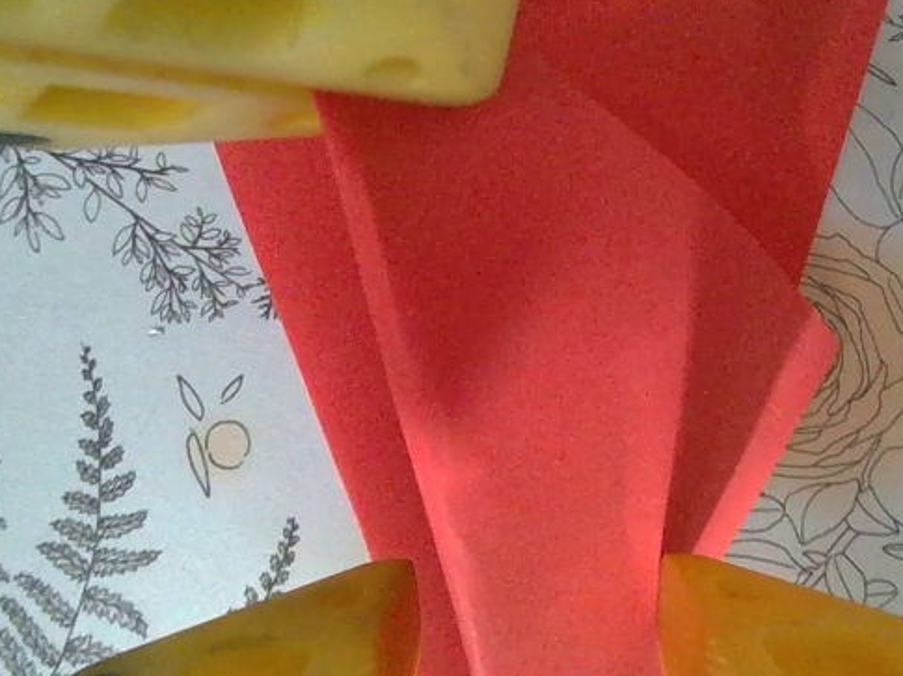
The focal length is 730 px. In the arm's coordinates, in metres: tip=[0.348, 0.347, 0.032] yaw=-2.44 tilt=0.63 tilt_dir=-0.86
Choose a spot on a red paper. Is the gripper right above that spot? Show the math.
Red paper: at (559, 364)
Going straight down, the gripper lands at: (539, 593)
Gap right in the image: about 0.003 m
Gap up in the image: about 0.027 m
Image right, in the arm's axes = (cos(yaw), sin(yaw)) = (cos(-2.44), sin(-2.44)) = (-0.764, -0.645)
Image up, in the arm's axes = (-sin(yaw), cos(yaw)) = (0.645, -0.764)
Move = gap right * image right + gap up * image up = 0.003 * (-0.764, -0.645) + 0.027 * (0.645, -0.764) = (0.015, -0.023) m
New position = tip + move = (0.348, 0.347) + (0.015, -0.023) = (0.363, 0.324) m
Length of the move = sqrt(0.015^2 + (-0.023)^2) = 0.027 m
Lined up (within 0.02 m)? 0.027 >= 0.02, so no
